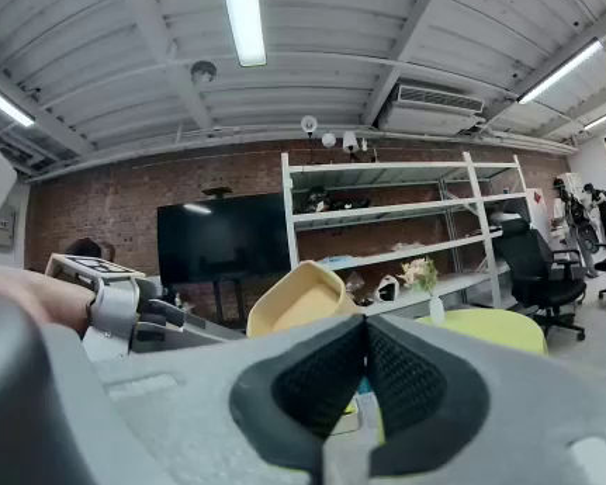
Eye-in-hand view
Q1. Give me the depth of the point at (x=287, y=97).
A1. 235 cm

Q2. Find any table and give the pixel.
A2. (x=491, y=329)

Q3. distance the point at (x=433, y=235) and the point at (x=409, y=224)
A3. 40 cm

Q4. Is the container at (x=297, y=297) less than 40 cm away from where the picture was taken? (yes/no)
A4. yes

